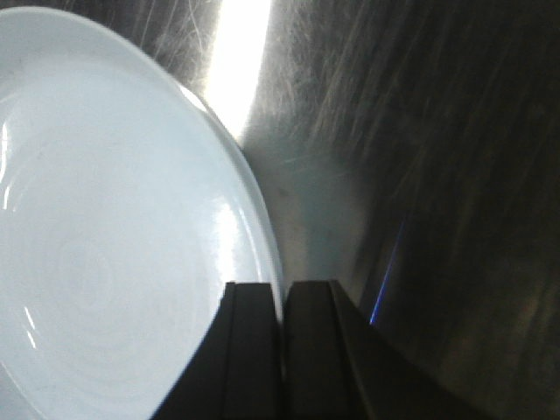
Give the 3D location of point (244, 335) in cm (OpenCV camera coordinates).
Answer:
(-0.7, 2.9, 8.9)

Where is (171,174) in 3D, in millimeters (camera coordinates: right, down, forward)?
(-40, -8, 162)

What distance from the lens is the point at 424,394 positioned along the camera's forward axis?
2.64 inches

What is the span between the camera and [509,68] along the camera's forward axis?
0.170 m

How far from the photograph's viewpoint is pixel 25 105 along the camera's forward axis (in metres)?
0.171

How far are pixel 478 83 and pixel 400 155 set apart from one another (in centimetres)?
4.0

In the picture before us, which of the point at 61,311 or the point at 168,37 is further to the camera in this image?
the point at 168,37

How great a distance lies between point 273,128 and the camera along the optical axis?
0.199 m

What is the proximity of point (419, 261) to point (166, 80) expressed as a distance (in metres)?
0.119

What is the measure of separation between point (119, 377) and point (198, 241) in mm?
62

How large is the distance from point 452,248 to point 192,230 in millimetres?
102

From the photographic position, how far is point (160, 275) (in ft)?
0.550

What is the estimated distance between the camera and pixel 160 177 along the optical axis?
165 millimetres

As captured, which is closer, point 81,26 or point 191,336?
point 81,26

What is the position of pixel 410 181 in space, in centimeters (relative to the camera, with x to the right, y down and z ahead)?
(5.4, -0.6, 18.0)

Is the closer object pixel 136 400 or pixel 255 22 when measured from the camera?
pixel 136 400

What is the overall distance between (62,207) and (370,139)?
130mm

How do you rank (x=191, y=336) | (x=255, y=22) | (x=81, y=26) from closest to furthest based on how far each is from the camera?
(x=81, y=26) < (x=191, y=336) < (x=255, y=22)

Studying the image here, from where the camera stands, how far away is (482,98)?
0.566 ft

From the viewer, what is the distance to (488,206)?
170 mm

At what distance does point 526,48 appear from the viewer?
0.552 ft

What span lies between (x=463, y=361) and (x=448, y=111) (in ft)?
0.325

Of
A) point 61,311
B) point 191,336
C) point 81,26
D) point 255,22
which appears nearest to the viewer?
point 81,26
